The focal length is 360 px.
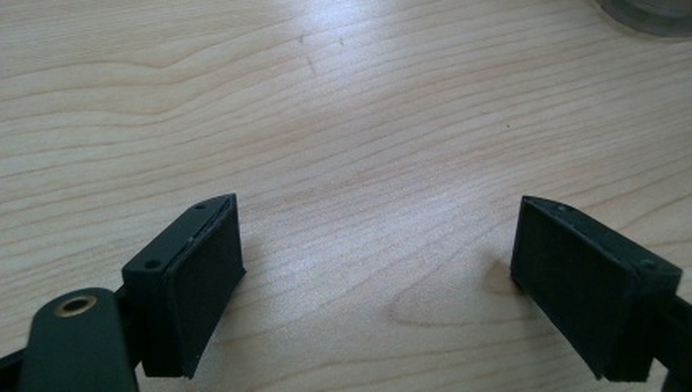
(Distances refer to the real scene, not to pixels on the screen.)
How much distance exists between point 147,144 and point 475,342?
12.3 cm

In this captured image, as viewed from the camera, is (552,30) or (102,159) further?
(552,30)

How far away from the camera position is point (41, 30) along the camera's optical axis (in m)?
0.150

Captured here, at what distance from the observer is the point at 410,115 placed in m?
0.131

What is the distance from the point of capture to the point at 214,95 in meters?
0.135

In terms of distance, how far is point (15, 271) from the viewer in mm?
103

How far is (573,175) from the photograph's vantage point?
119 mm

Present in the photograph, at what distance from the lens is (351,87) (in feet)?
0.449

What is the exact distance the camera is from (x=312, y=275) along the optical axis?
0.338 ft

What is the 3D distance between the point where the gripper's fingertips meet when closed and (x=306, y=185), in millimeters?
26

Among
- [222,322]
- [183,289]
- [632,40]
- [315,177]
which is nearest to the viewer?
[183,289]

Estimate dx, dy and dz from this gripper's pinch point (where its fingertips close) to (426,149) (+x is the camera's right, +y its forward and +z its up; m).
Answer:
(0.019, 0.010, 0.024)

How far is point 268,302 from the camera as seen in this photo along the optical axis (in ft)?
0.326

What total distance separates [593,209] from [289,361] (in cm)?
10.4

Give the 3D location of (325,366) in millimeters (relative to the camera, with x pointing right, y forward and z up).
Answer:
(-5, 92, -44)

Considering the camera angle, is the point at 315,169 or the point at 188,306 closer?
the point at 188,306

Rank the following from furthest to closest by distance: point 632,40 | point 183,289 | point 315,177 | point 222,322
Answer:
point 632,40 → point 315,177 → point 222,322 → point 183,289

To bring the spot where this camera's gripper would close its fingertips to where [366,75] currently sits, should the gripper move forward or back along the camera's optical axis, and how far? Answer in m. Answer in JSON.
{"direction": "forward", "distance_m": 0.026}

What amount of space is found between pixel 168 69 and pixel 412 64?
9.8cm

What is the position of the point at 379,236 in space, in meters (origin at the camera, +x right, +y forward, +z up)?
(0.010, 0.109, -0.012)

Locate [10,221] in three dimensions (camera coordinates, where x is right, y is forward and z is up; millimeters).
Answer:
(-105, 110, -8)

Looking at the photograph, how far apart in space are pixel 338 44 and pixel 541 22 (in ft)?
0.298

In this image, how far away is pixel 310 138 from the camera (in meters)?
0.126

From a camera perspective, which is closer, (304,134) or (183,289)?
(183,289)

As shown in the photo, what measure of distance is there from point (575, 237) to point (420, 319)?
1.81 inches

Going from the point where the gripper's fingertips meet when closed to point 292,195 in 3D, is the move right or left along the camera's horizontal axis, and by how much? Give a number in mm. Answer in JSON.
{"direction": "left", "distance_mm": 27}

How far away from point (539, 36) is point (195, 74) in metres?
0.145
